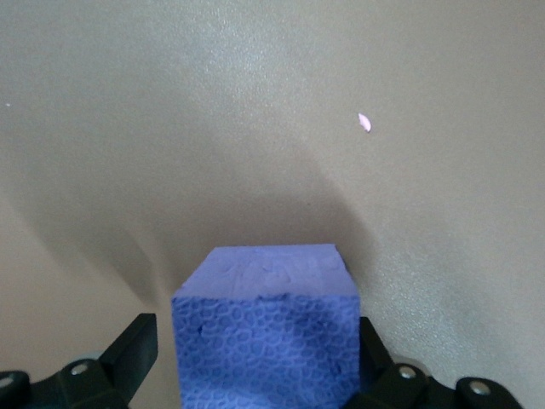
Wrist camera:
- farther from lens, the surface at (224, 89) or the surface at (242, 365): surface at (224, 89)
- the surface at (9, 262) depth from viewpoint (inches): 7
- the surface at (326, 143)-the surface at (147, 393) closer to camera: surface at (326, 143)
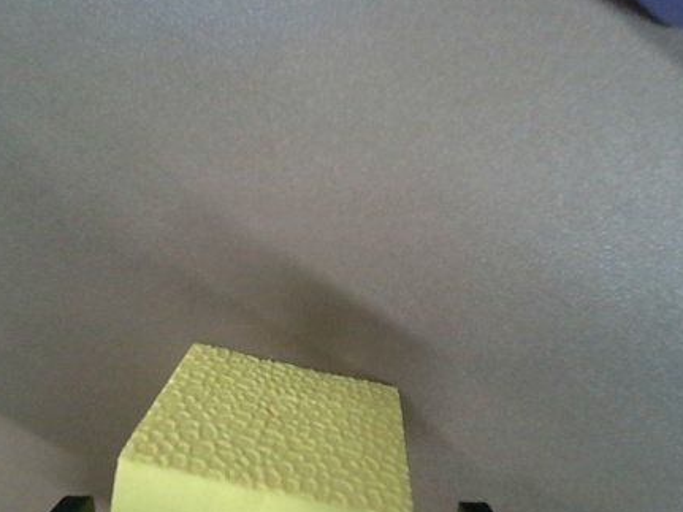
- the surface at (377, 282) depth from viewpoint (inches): 7
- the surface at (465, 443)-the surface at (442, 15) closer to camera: surface at (442, 15)
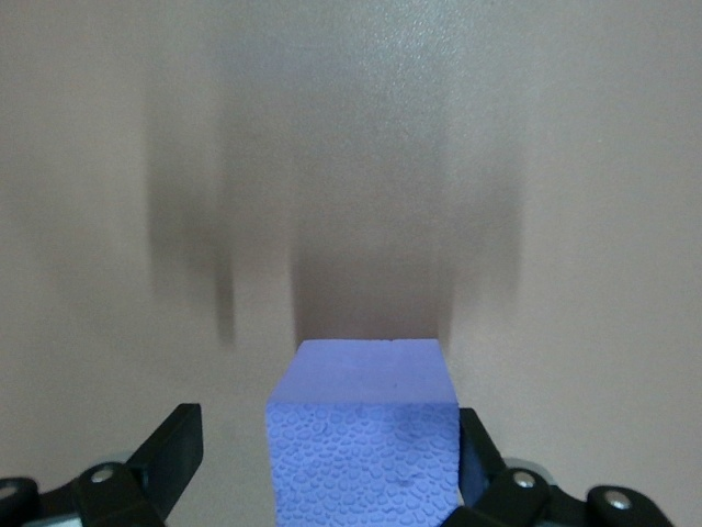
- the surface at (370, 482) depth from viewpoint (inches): 5
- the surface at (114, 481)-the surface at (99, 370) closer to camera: surface at (114, 481)
